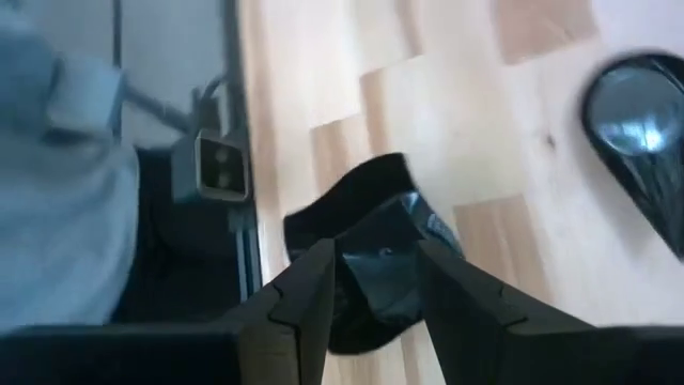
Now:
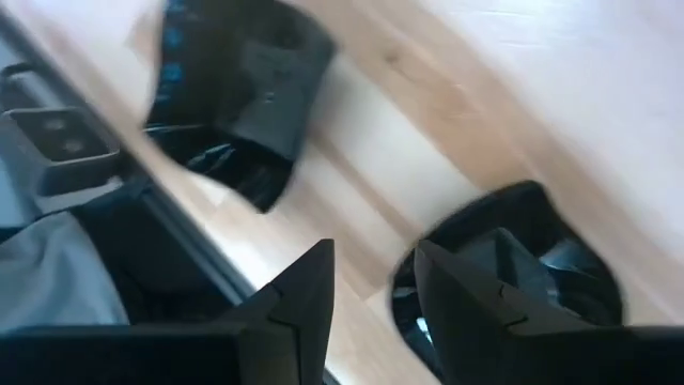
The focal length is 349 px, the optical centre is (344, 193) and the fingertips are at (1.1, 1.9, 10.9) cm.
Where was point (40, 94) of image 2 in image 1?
[222, 115]
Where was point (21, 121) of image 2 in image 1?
[203, 146]
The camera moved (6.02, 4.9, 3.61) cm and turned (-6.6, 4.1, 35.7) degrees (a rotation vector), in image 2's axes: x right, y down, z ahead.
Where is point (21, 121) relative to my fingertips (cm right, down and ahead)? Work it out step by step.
In image 1: (203, 146)
Lens distortion: small
With the camera's turn undone = (203, 146) rotated by (6.6, -4.1, -35.7) degrees = (160, 208)
Parallax in x = 160 - 21 = 139 px
Pixels from centre = 160 - 344 = -184 px
Depth = (focal length × move right - pixels from centre × move ahead) / parallax = (349 × 6.02 - (-184) × 3.61) / 139 = (2100.98 - (-664.24)) / 139 = 2765.22 / 139 = 19.9 cm
Right of the camera ≈ -18.6 cm
Down from the camera ≈ -4.2 cm
From the fingertips = (right, down, depth) - fingertips = (-18.6, -4.2, 19.9) - (1.1, 1.9, 10.9) = (-19.7, -6.1, 9.0) cm
Is that point where the fingertips would close? no
